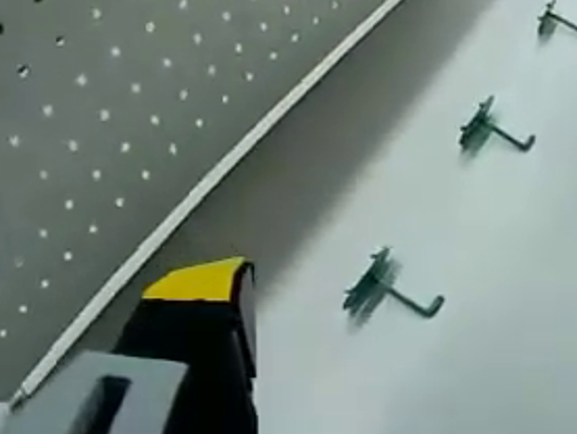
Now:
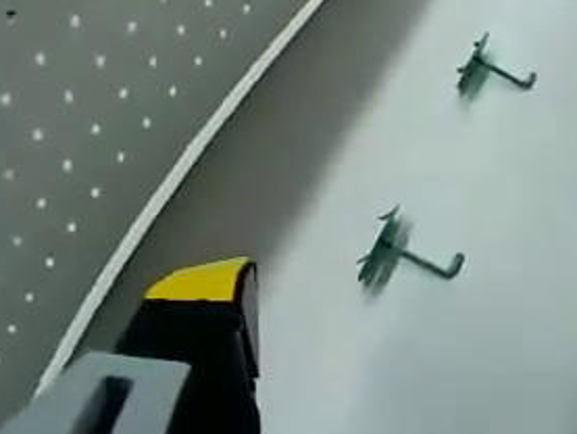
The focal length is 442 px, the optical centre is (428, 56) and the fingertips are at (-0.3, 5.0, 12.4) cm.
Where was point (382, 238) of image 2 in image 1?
[370, 274]
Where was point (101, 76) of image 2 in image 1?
[134, 101]
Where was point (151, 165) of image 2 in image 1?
[171, 187]
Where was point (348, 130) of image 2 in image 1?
[355, 176]
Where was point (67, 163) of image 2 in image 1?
[96, 173]
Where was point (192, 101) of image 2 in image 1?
[216, 134]
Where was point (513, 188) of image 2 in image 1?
[500, 241]
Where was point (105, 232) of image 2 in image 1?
[123, 239]
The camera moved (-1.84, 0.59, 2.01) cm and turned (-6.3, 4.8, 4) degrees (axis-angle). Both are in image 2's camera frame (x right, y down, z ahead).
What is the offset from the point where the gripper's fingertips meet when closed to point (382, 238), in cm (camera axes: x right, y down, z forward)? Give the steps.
Match in image 1: (370, 274)
Lens distortion: significant, but it mostly cancels in the depth
Without the rotation = (370, 274) rotated by (6.3, -4.8, -4) degrees = (349, 223)
Parallax in x = 349 - 382 = -33 px
Pixels from centre = 349 - 428 = -79 px
Depth = (focal length * move right - pixels from centre * move ahead) / parallax = (442 * (-1.84) - (-79) * 2.01) / (-33) = (-813.28 - (-158.79)) / (-33) = -654.49 / (-33) = 19.8 cm
Right of the camera ≈ -2.2 cm
Down from the camera ≈ 8.7 cm
Offset = (right, down, depth) - fingertips = (-2.2, 8.7, 19.8) - (-0.3, 5.0, 12.4) = (-1.9, 3.7, 7.4) cm
If I closed now, would that point be between the fingertips? no
